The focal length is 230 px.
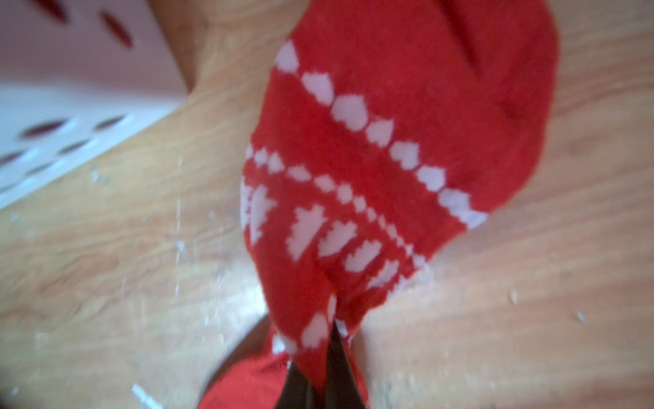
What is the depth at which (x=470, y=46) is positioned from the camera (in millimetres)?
69

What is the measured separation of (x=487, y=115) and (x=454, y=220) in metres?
0.03

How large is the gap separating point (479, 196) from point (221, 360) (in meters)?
0.14

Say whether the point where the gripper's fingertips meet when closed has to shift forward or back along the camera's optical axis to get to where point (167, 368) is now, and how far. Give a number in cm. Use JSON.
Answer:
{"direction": "forward", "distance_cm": 3.1}

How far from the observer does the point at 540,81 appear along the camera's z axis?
0.228ft

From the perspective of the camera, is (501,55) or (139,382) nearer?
(501,55)

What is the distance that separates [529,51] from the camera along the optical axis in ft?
0.22

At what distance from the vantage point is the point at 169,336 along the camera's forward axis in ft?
0.39

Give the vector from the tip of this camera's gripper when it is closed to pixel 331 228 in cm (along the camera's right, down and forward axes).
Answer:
(0.3, -4.1, -1.6)

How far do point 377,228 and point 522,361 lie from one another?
9.5 cm

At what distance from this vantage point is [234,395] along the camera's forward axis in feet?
0.35

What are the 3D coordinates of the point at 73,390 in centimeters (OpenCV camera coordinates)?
(-14.9, 10.9, 13.9)

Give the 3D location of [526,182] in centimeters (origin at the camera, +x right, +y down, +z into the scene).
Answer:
(7.5, -0.6, 8.2)

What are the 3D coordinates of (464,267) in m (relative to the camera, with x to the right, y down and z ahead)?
(0.059, 0.026, 0.094)

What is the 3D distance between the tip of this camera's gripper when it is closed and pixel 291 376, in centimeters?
3.1

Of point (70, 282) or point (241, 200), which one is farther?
point (70, 282)

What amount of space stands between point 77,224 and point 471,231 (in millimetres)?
171

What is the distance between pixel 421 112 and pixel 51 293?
19.1cm

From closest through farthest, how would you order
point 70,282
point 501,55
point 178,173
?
point 501,55 < point 178,173 < point 70,282

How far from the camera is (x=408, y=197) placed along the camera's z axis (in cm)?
8.1

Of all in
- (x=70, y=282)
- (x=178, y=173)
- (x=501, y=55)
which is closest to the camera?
(x=501, y=55)

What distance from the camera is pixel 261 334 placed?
0.11 m

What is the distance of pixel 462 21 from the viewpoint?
0.219 feet

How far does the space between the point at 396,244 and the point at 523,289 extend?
58 mm

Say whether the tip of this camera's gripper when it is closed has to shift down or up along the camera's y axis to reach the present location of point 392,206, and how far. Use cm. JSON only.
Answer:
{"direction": "up", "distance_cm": 4.8}

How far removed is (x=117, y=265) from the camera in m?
0.11

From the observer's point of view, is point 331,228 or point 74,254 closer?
point 331,228
